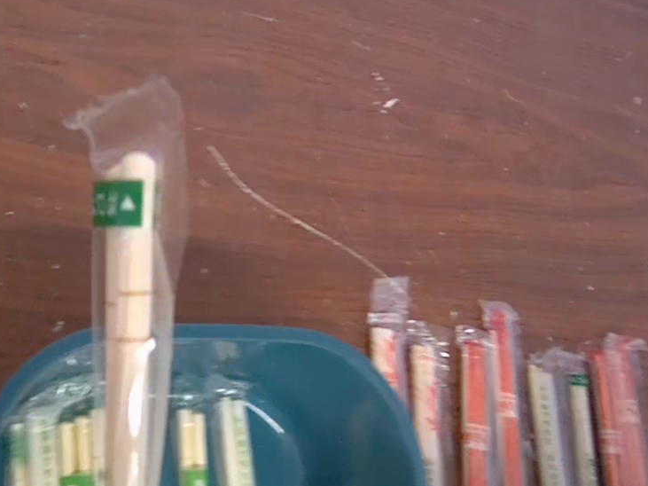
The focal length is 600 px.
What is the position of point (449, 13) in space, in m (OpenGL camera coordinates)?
(0.072, 0.137, -0.441)

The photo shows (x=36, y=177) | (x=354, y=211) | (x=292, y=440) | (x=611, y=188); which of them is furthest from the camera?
(x=611, y=188)

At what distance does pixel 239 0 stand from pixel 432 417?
229mm

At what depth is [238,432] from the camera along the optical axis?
25.9 cm

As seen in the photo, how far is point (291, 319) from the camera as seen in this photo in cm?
30.2

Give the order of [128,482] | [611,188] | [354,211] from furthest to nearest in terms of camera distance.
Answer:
[611,188] > [354,211] > [128,482]

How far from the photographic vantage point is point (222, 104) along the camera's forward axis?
12.41 inches

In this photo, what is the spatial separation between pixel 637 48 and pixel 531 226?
0.21 m

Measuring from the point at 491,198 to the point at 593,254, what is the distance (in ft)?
0.27

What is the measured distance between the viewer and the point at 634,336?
44.8cm

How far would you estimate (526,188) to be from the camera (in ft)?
1.42

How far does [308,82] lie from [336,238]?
0.09 m

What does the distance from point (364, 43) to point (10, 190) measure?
0.766 feet

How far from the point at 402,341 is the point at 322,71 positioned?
0.15m

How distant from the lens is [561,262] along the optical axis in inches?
16.92

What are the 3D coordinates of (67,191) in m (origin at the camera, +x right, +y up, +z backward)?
(-0.113, 0.022, -0.250)

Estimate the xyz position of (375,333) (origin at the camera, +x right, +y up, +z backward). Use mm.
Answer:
(21, -43, -327)

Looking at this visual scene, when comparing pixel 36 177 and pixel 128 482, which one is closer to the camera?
pixel 128 482

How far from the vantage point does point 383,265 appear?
34.6 centimetres

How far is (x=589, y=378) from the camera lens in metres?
0.41

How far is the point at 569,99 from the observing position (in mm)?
486

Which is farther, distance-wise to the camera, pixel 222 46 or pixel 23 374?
pixel 222 46
